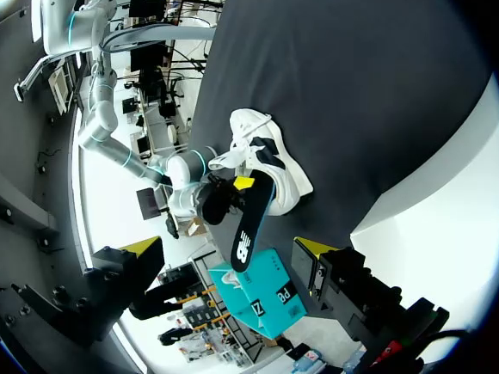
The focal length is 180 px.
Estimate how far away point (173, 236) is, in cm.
294.9
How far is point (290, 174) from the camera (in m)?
0.365
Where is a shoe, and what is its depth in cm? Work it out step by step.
Pixel: (257, 145)
Opposite edges: (233, 136), (306, 194)
Span in pixels = sqrt((306 - 233)^2 + (194 - 136)^2) = 93 px
Real span ≈ 21.3 cm
Distance from the camera = focal length * real span / span in pixels = 180 * 21.3 / 93 = 41.2 cm
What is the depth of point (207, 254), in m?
3.083
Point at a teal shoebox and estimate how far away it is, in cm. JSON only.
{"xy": [267, 303], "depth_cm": 43.2}
